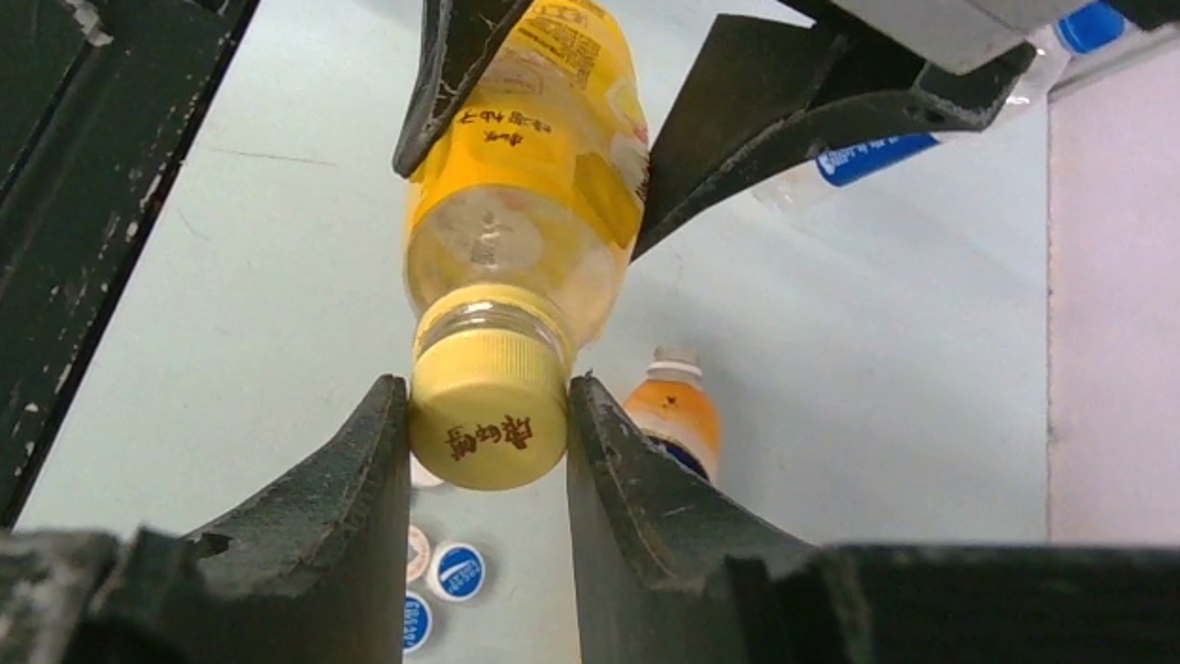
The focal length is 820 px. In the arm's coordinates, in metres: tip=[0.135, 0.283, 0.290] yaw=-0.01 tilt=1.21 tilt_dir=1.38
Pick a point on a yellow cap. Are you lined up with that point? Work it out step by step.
Yellow cap: pixel (489, 372)
Where the gripper would land if lowered straight down: (489, 394)
Gap right in the picture ≈ -0.008 m
Gap up in the picture ≈ 0.000 m
Picture right, in the arm's axes = (cos(yaw), sin(yaw)) = (cos(-0.01), sin(-0.01)) = (1.000, -0.010)
Picture up, in the arm's axes = (-sin(yaw), cos(yaw)) = (0.010, 1.000)
Move = gap right · picture right + gap up · picture up = -0.008 · (1.000, -0.010) + 0.000 · (0.010, 1.000) = (-0.008, 0.000) m
Target = tip + move = (0.135, 0.283) + (-0.008, 0.000) = (0.127, 0.283) m
Distance to move = √((-0.008)² + 0.000²) = 0.008 m
Lined up (within 0.02 m)? 0.008 < 0.02, so yes
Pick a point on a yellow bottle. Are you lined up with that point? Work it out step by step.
Yellow bottle: pixel (529, 182)
Where the gripper would land if lowered straight down: (489, 394)
Gap right in the picture ≈ 0.015 m
Gap up in the picture ≈ 0.049 m
Picture right, in the arm's axes = (cos(yaw), sin(yaw)) = (cos(-0.01), sin(-0.01)) = (1.000, -0.010)
Picture up, in the arm's axes = (-sin(yaw), cos(yaw)) = (0.010, 1.000)
Move = gap right · picture right + gap up · picture up = 0.015 · (1.000, -0.010) + 0.049 · (0.010, 1.000) = (0.015, 0.049) m
Target = tip + move = (0.135, 0.283) + (0.015, 0.049) = (0.150, 0.332) m
Distance to move = √(0.015² + 0.049²) = 0.051 m
Lined up (within 0.02 m)? 0.051 ≥ 0.02, so no
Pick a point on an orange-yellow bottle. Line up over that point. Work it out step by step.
Orange-yellow bottle: pixel (673, 414)
Where the gripper would land if lowered straight down: (489, 394)
Gap right in the picture ≈ 0.219 m
Gap up in the picture ≈ 0.040 m, ignoring height (the point only appears below the landing spot because of the viewpoint)
Picture right, in the arm's axes = (cos(yaw), sin(yaw)) = (cos(-0.01), sin(-0.01)) = (1.000, -0.010)
Picture up, in the arm's axes = (-sin(yaw), cos(yaw)) = (0.010, 1.000)
Move = gap right · picture right + gap up · picture up = 0.219 · (1.000, -0.010) + 0.040 · (0.010, 1.000) = (0.219, 0.038) m
Target = tip + move = (0.135, 0.283) + (0.219, 0.038) = (0.354, 0.321) m
Distance to move = √(0.219² + 0.038²) = 0.222 m
Lined up before moving (within 0.02 m)? 0.222 ≥ 0.02, so no
